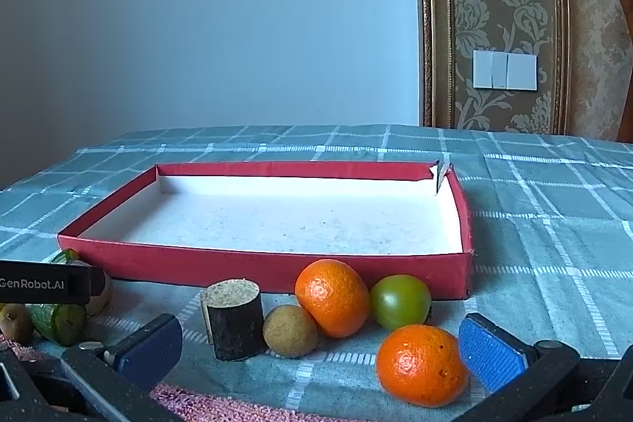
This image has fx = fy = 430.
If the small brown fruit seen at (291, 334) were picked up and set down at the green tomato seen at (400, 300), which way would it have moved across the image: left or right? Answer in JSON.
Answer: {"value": "right"}
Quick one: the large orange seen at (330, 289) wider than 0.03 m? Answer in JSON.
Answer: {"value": true}
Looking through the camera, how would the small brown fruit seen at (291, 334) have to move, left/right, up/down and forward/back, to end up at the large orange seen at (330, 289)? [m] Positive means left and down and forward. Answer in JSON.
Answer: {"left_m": -0.020, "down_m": -0.023, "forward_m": 0.006}
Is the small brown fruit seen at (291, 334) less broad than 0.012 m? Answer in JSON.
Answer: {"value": false}
